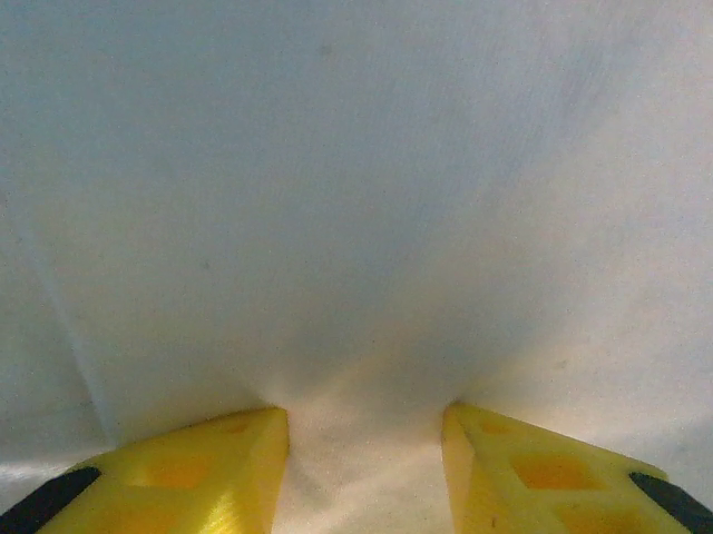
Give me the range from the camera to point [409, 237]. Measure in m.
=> 0.079
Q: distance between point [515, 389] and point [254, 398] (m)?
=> 0.060
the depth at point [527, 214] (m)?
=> 0.080
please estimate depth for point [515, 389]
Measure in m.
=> 0.102
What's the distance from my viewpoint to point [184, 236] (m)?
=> 0.072
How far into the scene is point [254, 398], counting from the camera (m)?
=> 0.091
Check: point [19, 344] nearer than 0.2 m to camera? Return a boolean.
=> true
